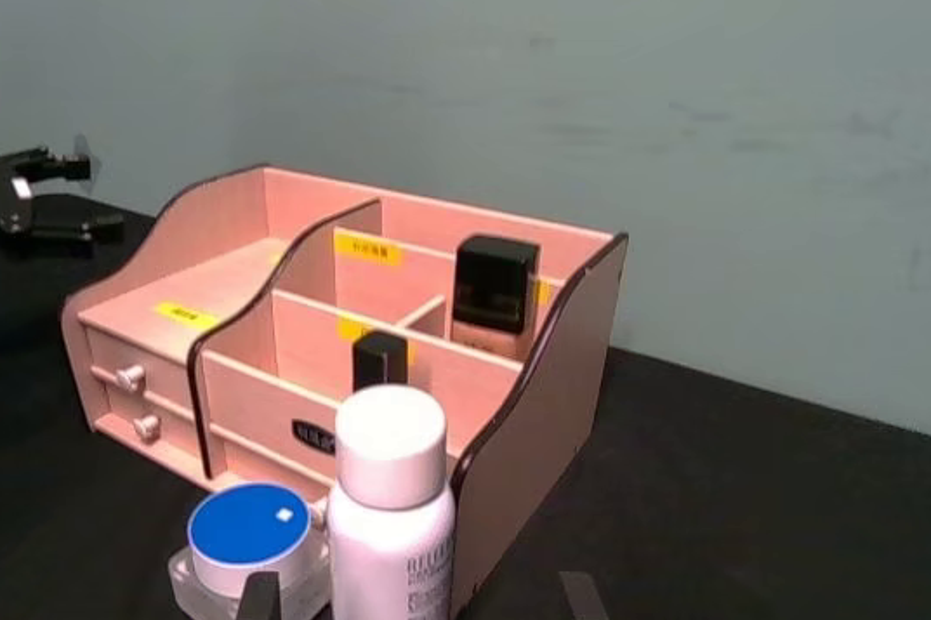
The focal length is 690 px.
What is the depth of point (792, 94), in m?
0.431
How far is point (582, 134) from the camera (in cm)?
51.6
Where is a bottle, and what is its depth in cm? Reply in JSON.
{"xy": [393, 511], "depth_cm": 21.5}
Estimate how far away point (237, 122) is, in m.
0.708
